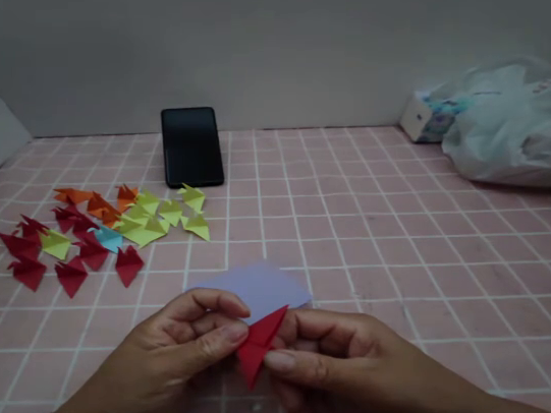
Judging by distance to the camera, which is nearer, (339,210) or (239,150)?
(339,210)

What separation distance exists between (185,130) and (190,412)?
1.413ft

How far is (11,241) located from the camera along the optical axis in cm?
31.2

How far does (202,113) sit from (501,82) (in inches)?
16.63

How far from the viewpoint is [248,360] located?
164 millimetres

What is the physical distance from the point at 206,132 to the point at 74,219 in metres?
0.24

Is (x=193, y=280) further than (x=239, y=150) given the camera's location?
No

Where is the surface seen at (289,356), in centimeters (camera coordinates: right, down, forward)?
(0.7, 10.8, 16.0)

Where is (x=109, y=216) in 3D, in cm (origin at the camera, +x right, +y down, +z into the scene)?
(-19.5, 1.4, 35.8)

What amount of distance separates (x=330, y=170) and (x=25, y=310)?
418mm

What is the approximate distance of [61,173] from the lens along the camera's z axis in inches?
17.78

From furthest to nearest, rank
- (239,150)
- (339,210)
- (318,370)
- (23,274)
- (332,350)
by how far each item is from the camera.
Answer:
1. (239,150)
2. (339,210)
3. (23,274)
4. (332,350)
5. (318,370)

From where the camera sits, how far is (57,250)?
319 millimetres

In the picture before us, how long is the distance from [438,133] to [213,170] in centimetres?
34.0

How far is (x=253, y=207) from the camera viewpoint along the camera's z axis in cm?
39.7

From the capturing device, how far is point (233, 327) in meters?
0.18

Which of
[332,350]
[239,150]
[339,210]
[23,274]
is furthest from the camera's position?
[239,150]

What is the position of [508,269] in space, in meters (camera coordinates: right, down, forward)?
(0.227, 0.084, 0.323)

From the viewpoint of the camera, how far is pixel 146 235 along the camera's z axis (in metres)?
0.34

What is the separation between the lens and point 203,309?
7.79 inches

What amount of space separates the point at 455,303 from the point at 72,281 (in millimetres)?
363

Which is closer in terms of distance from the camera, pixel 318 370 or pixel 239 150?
pixel 318 370

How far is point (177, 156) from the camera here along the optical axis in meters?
0.44
